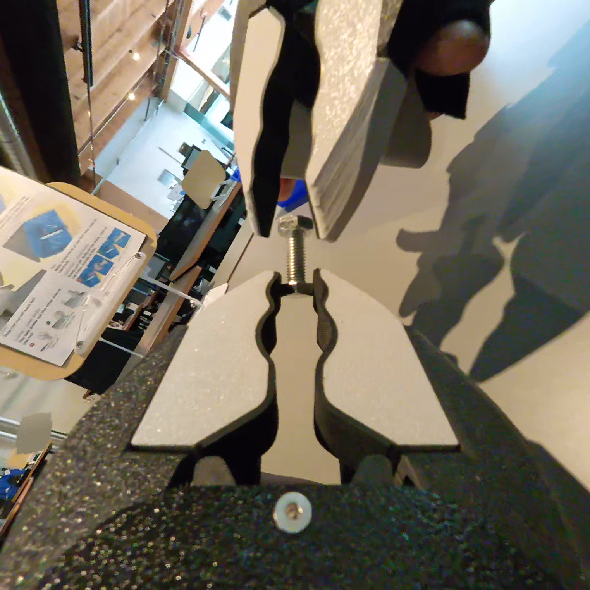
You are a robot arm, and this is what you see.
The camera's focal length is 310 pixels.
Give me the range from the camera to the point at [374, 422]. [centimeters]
It's 7 cm away.
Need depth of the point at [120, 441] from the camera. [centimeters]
It's 6 cm away.
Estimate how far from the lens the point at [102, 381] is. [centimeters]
252 cm.
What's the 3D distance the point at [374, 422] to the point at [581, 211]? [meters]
Roughly 0.14 m in a straight line.
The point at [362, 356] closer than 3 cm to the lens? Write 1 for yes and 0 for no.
0
